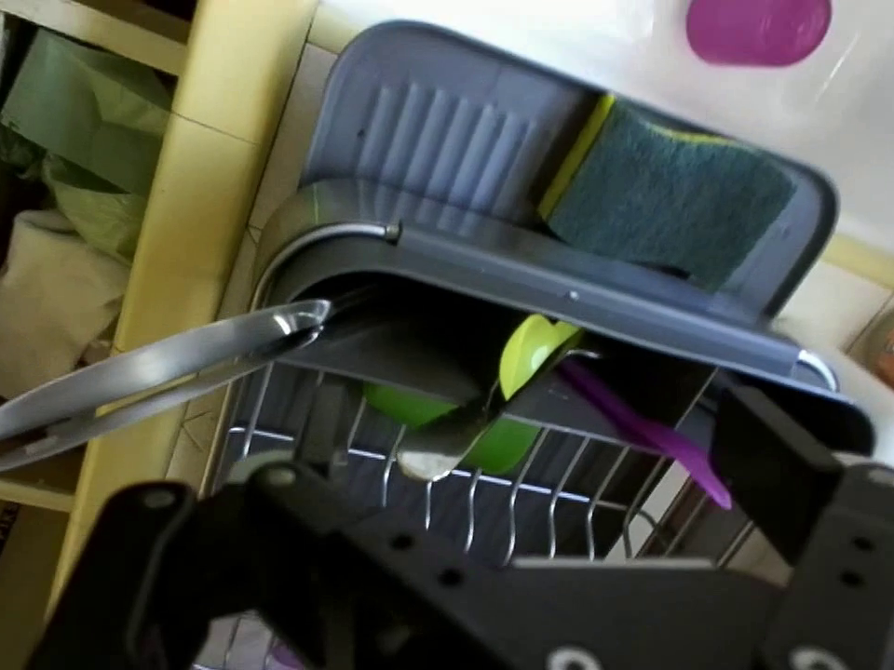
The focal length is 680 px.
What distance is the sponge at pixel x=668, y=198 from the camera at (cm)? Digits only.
35.5
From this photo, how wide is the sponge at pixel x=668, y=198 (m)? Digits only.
0.072
